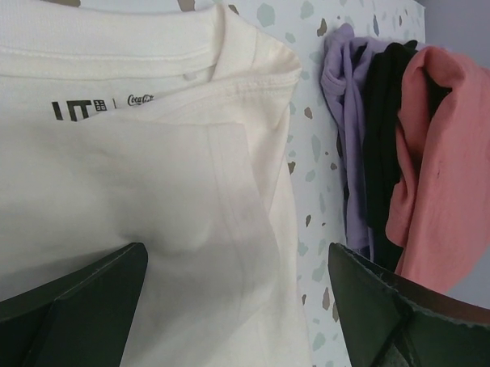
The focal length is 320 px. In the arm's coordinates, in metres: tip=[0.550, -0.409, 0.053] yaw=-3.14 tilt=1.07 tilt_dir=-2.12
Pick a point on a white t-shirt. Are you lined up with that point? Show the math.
White t-shirt: at (138, 127)
Where the gripper would land, going straight down: (206, 243)
Offset right in the picture ≈ -0.036 m
Offset up in the picture ≈ 0.055 m
Picture right, in the arm's axes = (cos(yaw), sin(yaw)) = (cos(-3.14), sin(-3.14)) = (-1.000, -0.002)
Picture up, in the arm's axes = (-sin(yaw), cos(yaw)) = (0.002, -1.000)
Move = offset right × picture right + offset up × picture up = -0.036 × (-1.000, -0.002) + 0.055 × (0.002, -1.000) = (0.036, -0.055) m
New position = tip + move = (0.550, -0.409) + (0.036, -0.055) = (0.586, -0.464) m
Distance to move = √(0.036² + (-0.055)²) = 0.066 m
Lined up (within 0.02 m)? 0.066 ≥ 0.02, so no
